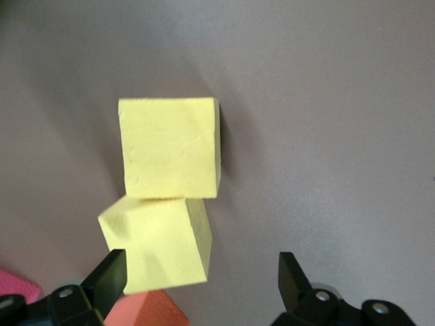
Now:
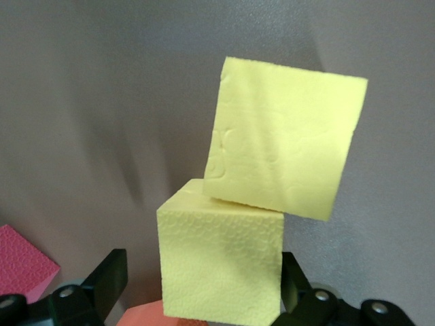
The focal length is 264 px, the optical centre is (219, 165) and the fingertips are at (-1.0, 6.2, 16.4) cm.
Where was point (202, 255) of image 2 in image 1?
[139, 242]
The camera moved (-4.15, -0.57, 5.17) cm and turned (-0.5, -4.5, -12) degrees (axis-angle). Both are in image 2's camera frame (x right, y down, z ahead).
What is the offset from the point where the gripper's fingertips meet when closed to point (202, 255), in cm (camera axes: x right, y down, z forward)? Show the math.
Same point in image 1: (139, 242)
Lens distortion: small
Without the rotation = (139, 242) rotated by (0.5, 4.5, 12) degrees = (148, 222)
Shift in x = 148 - 202 = -54 px
Pixels from centre = 148 - 219 = -71 px
Depth = (focal length * move right - pixels from centre * move ahead) / shift = (264 * (-4.15) - (-71) * 5.17) / (-54) = (-1095.6 - (-367.07)) / (-54) = -728.53 / (-54) = 13.5 cm
Right of the camera = (x - centre x) * depth / focal length = (202 - 219) * 13.5 / 264 = -0.9 cm
Down from the camera = (y - centre y) * depth / focal length = (255 - 165) * 13.5 / 264 = 4.6 cm
Offset = (right, down, depth) - fingertips = (-0.9, 4.6, 13.5) - (-1.0, 6.2, 16.4) = (0.1, -1.6, -2.9) cm
Is that point where the fingertips would close? no
